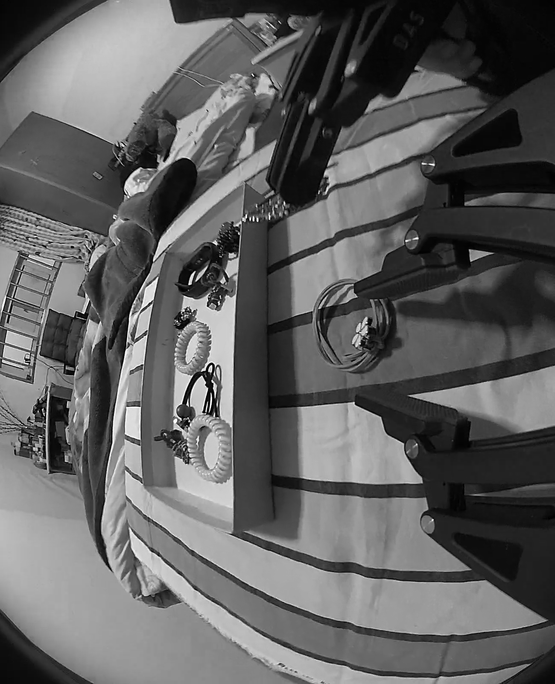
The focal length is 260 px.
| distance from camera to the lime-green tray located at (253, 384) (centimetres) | 16.2 |
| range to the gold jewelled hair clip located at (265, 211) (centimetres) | 11.4 |
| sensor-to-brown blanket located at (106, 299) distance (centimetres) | 62.8 |
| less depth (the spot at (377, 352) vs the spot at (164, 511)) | spot at (377, 352) |
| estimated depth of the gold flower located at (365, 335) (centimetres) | 12.9 |
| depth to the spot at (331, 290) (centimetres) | 16.2 |
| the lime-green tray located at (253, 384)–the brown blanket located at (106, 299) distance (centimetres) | 72.5 |
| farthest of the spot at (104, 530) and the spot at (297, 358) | spot at (104, 530) |
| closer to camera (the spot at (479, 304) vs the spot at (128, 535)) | spot at (479, 304) |
